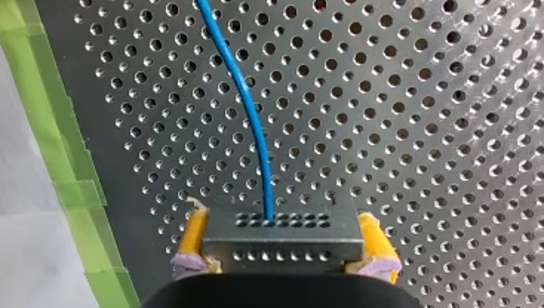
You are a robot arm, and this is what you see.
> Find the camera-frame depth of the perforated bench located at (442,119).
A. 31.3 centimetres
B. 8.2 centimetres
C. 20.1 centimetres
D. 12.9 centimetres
A
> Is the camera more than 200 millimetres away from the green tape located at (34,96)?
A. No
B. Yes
B
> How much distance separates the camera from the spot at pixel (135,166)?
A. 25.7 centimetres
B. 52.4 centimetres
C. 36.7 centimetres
C
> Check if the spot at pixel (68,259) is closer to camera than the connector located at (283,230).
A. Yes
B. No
B
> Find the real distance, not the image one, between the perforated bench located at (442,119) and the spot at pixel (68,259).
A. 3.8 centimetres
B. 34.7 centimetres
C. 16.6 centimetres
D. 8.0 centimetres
B
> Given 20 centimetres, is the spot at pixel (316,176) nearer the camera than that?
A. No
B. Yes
A
